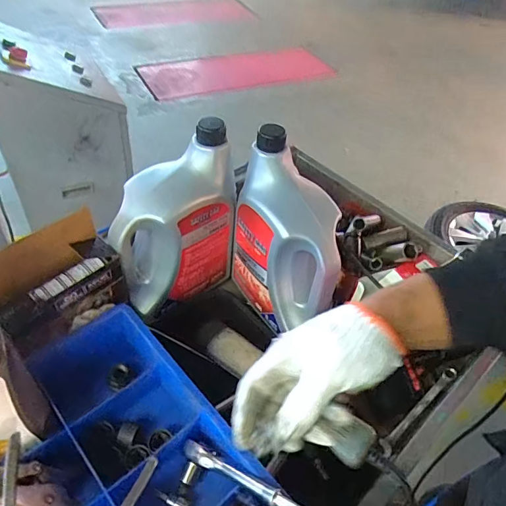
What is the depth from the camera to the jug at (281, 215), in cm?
64.0
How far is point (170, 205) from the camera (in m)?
0.578
